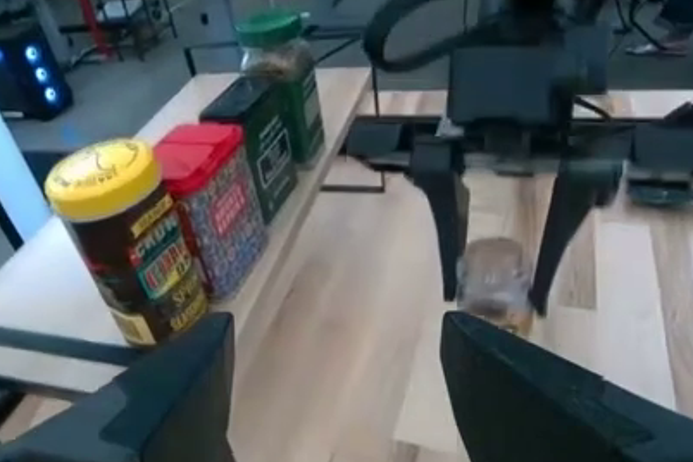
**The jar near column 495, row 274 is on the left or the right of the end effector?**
Right, no doubt.

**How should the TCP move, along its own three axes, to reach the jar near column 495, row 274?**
Move the gripper 9.9 cm right, 6.5 cm down and 18.7 cm forward.

